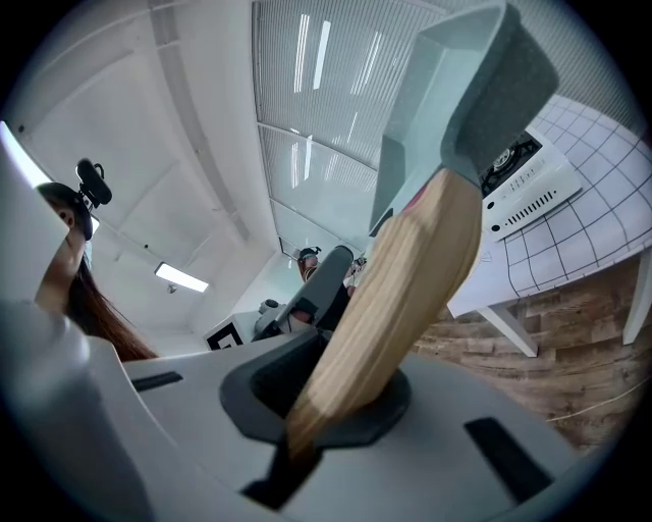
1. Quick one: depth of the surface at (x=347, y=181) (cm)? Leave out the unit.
123.1
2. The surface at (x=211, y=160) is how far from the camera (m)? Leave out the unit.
1.752
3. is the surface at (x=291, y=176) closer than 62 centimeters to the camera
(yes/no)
no
